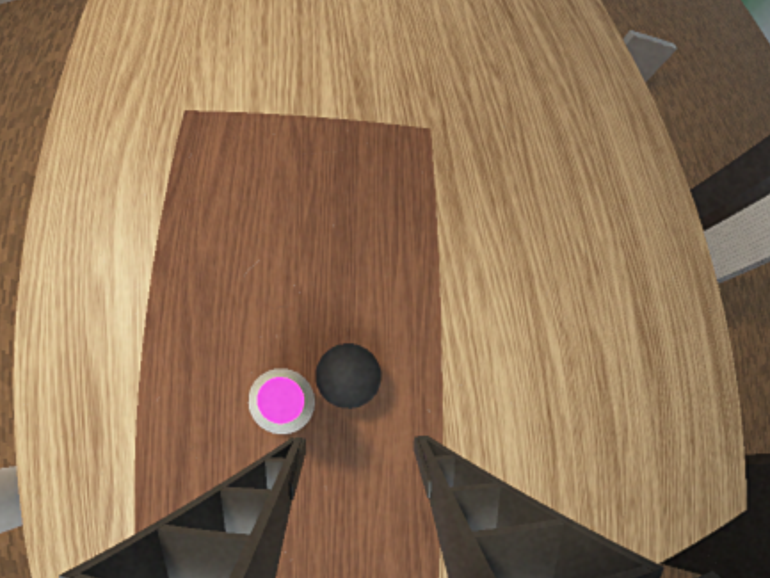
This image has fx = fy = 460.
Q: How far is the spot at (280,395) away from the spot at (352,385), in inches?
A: 3.6
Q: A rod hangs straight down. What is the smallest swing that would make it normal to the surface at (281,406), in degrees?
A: 0
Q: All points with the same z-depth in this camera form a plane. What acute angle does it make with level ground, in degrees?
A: 19
